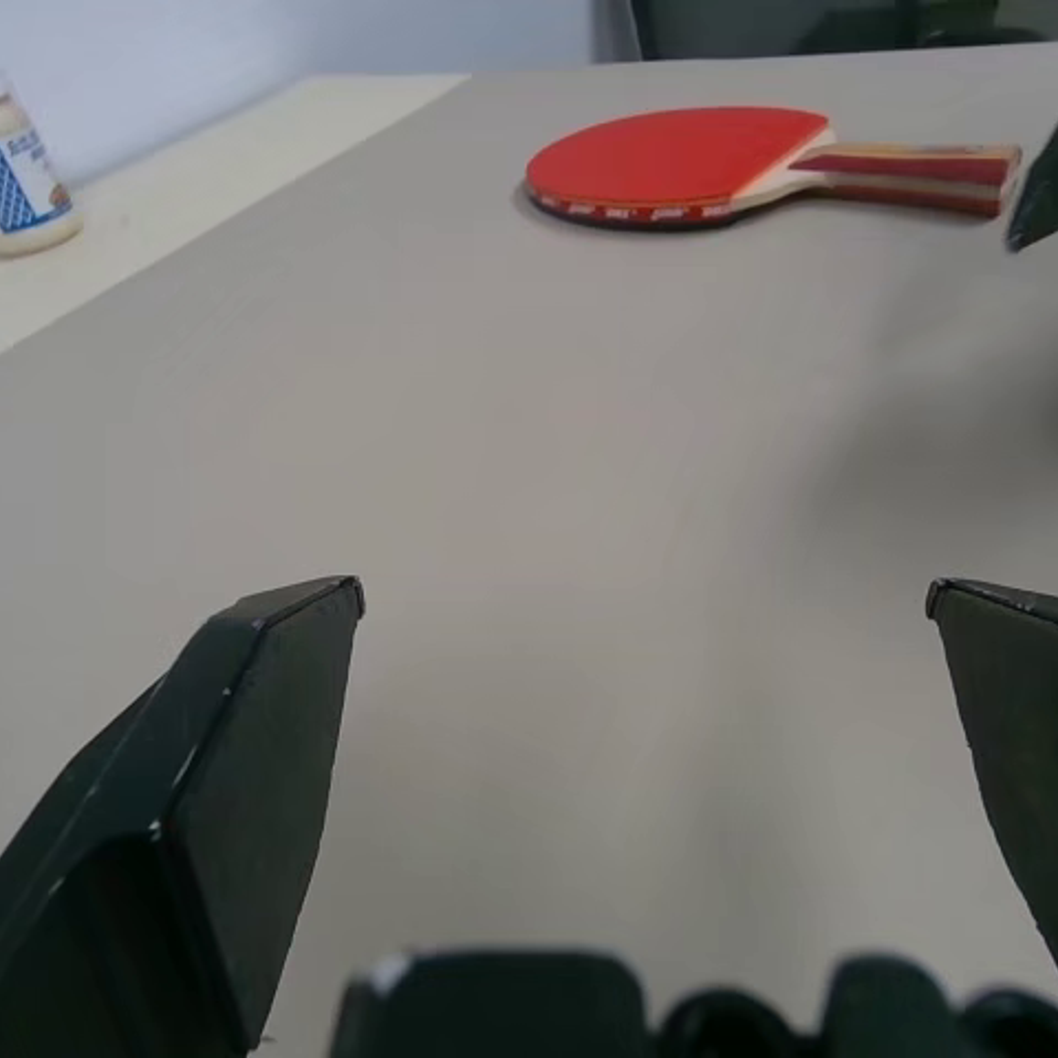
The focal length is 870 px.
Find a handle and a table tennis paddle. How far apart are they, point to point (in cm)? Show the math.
Handle: pixel (942, 177), depth ≈ 37.3 cm
Table tennis paddle: pixel (697, 166), depth ≈ 43.5 cm
Difference across the image ≈ 10.2 cm
Depth difference = 43.5 - 37.3 = 6.2 cm
Distance = √(difference across the image² + depth difference²) = √(10.2² + 6.2²) = 11.9 cm
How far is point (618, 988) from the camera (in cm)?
5.1
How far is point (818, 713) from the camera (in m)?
0.193
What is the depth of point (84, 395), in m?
0.365
